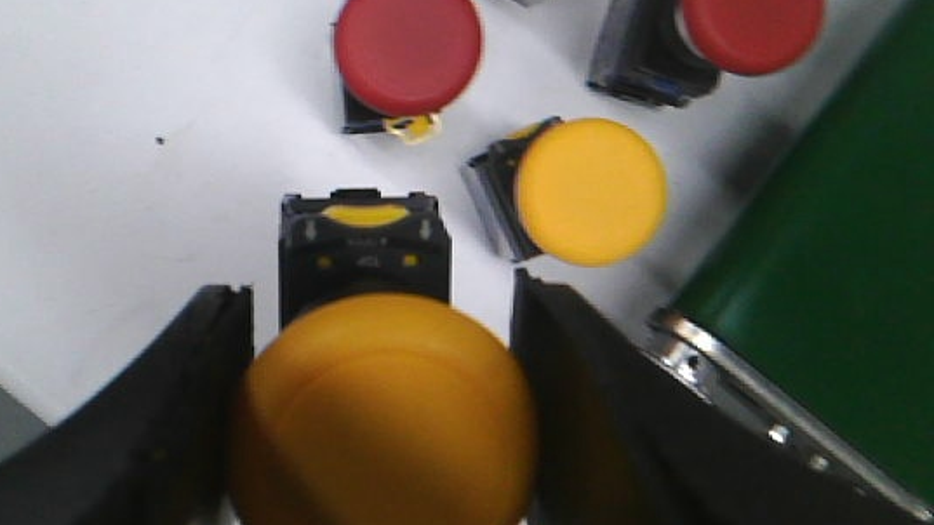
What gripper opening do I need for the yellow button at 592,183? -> 1.5 inches
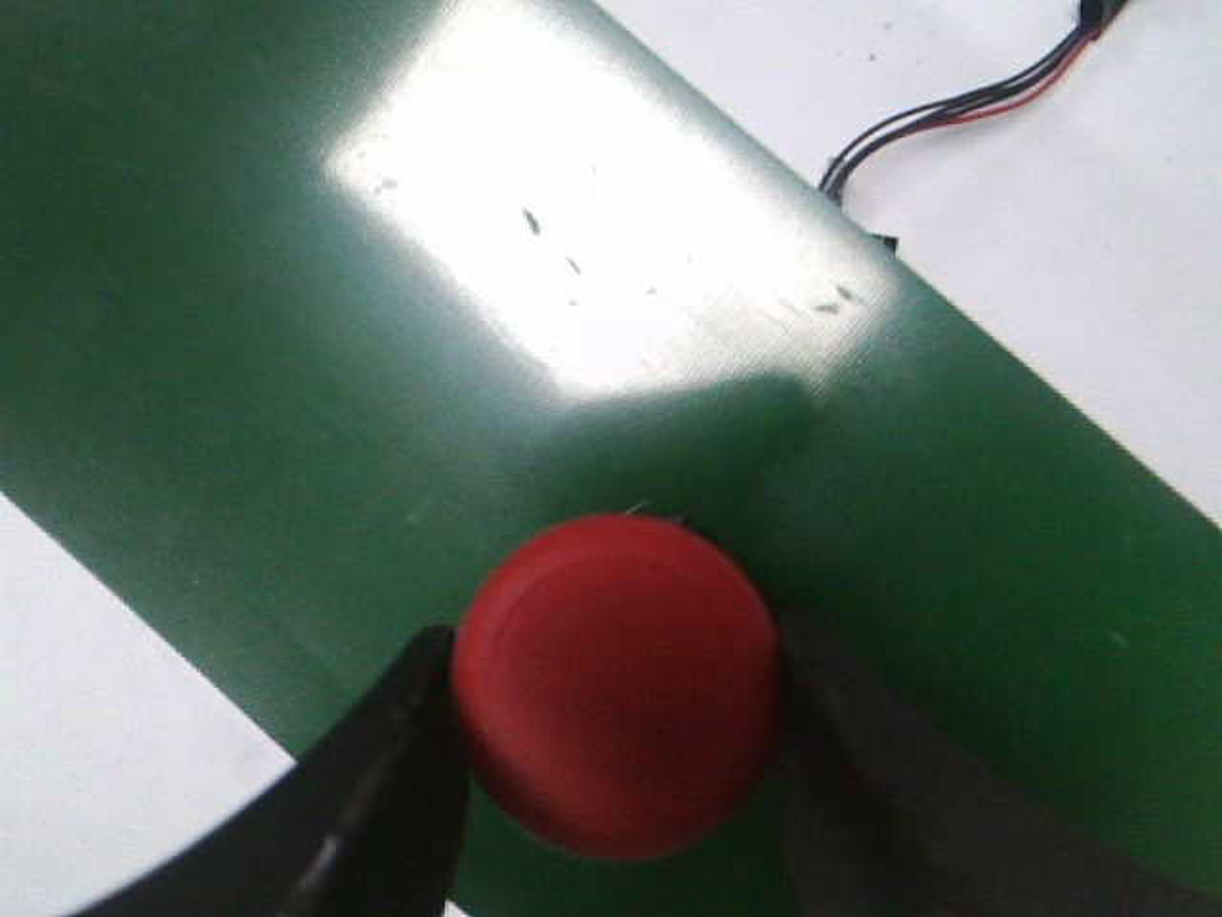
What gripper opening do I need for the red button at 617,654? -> 1.4 inches
